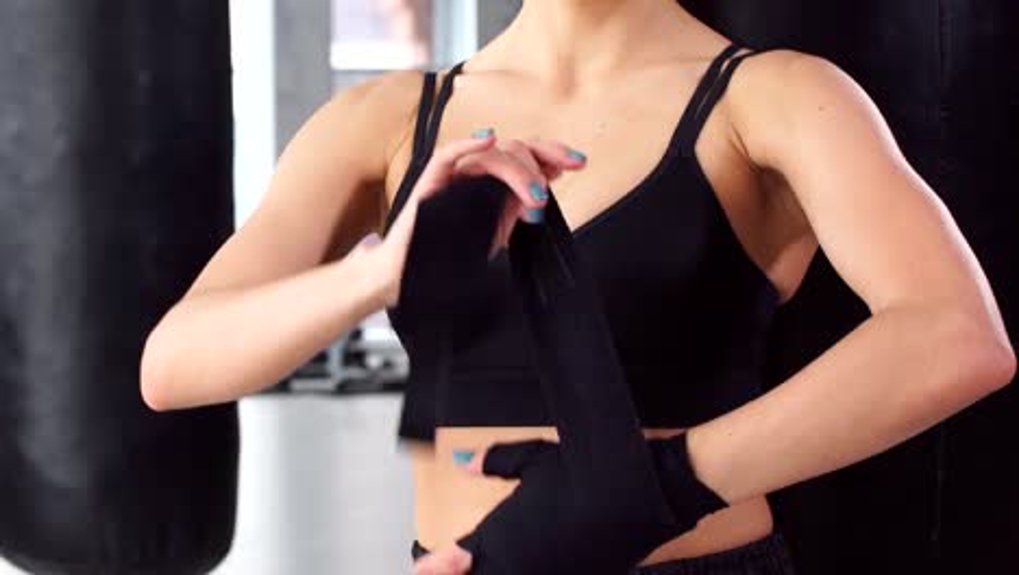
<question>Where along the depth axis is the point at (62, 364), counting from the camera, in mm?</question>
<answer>2204 millimetres</answer>
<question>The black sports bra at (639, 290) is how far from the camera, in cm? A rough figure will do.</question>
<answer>168 centimetres</answer>
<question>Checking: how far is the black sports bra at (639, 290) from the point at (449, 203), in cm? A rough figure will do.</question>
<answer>22 centimetres</answer>
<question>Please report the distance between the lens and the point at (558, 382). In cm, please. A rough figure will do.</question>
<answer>156 centimetres</answer>
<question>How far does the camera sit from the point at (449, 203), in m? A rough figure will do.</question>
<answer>1.51 metres</answer>
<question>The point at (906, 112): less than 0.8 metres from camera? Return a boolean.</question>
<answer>False</answer>
